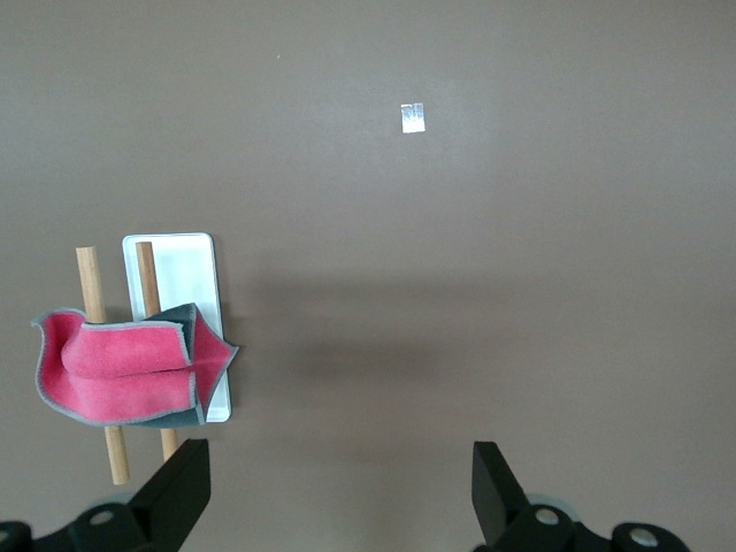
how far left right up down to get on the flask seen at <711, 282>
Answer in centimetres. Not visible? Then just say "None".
None
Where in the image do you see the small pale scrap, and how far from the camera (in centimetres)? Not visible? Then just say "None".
<413, 116>, 49.4 cm
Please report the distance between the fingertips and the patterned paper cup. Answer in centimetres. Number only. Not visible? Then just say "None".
None
